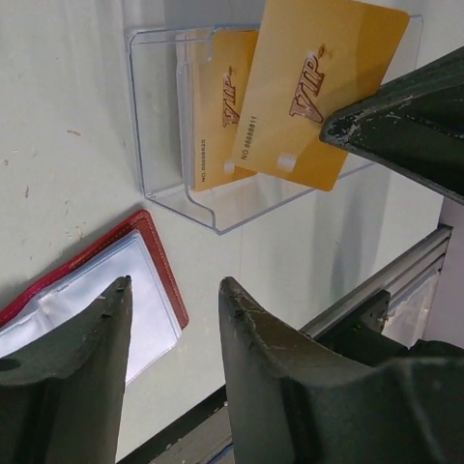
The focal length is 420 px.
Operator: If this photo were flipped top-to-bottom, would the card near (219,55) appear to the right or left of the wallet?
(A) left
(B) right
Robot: B
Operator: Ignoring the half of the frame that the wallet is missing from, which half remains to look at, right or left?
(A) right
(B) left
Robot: B
